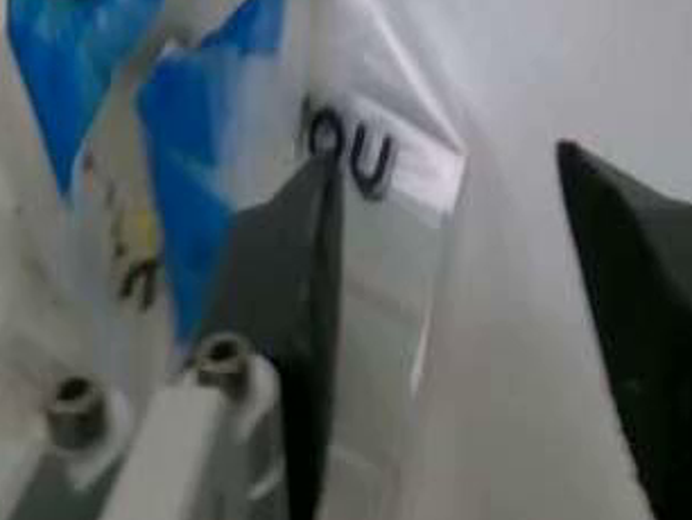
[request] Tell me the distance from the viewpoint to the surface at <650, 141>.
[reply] 457 mm
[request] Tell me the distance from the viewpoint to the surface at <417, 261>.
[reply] 464 mm
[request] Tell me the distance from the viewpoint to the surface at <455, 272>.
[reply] 512 mm
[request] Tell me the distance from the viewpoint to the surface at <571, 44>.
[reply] 456 mm
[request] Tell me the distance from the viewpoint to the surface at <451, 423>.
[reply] 538 mm
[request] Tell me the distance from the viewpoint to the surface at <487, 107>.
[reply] 479 mm
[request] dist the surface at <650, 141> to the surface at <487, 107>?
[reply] 104 mm
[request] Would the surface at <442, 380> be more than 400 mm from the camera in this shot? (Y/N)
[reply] Y
